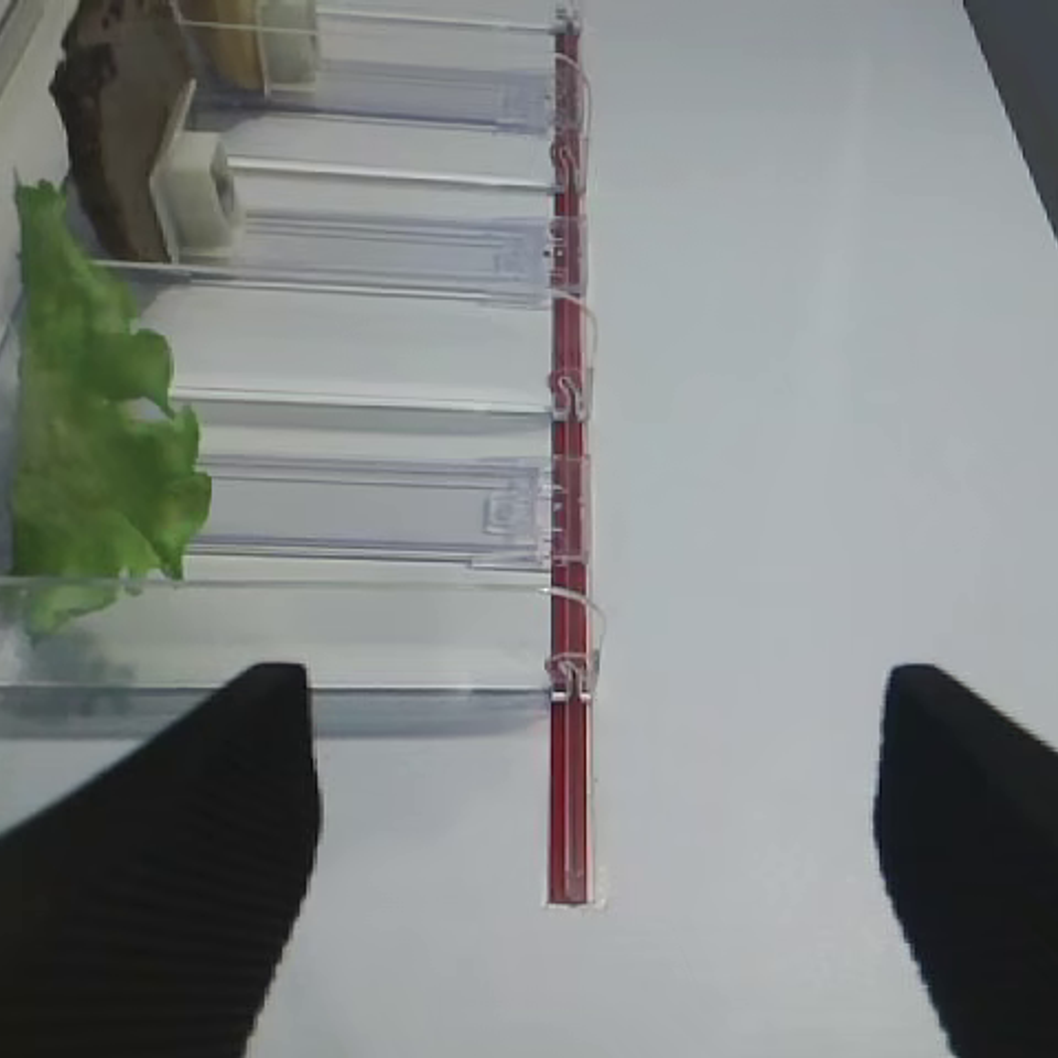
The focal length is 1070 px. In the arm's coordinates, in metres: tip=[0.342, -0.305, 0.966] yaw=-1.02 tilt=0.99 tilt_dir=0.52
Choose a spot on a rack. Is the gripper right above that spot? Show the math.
Rack: at (382, 508)
Where the gripper would land: (566, 999)
Error right in the picture ≈ -0.060 m
Error up in the picture ≈ 0.140 m
Picture right, in the arm's axes = (cos(yaw), sin(yaw)) = (cos(-1.02), sin(-1.02)) = (0.523, -0.852)
Picture up, in the arm's axes = (-sin(yaw), cos(yaw)) = (0.852, 0.523)
Move = error right × picture right + error up × picture up = -0.060 × (0.523, -0.852) + 0.140 × (0.852, 0.523) = (0.088, 0.124) m
New position = tip + move = (0.342, -0.305) + (0.088, 0.124) = (0.430, -0.181) m
Length of the move = √(0.088² + 0.124²) = 0.152 m
Lined up (within 0.02 m)? 0.152 ≥ 0.02, so no
